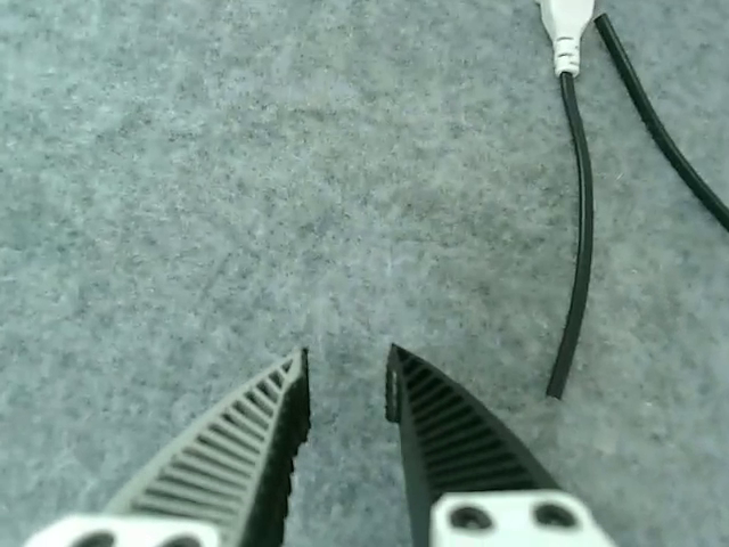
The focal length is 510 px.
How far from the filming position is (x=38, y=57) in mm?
179

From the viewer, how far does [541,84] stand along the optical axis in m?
0.21

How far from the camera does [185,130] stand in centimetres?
18.1

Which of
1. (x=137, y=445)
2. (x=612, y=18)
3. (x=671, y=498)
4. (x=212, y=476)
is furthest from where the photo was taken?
(x=612, y=18)

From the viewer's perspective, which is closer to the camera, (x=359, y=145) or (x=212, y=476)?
(x=212, y=476)

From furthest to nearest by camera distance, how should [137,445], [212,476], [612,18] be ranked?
[612,18] > [137,445] > [212,476]

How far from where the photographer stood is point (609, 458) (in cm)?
17.7

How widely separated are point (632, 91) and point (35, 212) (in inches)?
9.02

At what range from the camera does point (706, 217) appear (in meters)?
0.21

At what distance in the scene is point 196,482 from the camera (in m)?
0.08

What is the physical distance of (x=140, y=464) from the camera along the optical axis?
0.502ft

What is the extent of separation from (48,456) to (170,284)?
0.06 metres

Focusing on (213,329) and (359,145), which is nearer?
(213,329)

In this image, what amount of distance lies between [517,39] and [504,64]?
0.01 metres

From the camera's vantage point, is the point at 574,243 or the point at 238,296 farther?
the point at 574,243

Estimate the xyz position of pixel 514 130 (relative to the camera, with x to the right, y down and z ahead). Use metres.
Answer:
(0.059, -0.056, 0.203)

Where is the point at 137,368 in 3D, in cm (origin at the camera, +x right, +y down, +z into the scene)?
(-7.0, 2.9, 15.9)

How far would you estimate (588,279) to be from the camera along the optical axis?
0.603 ft

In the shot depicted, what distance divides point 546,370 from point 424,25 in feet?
0.47

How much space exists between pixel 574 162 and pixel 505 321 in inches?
2.86

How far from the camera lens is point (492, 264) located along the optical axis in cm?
18.7

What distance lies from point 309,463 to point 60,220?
4.37 inches

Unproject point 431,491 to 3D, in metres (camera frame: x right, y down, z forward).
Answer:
(0.011, 0.035, 0.083)
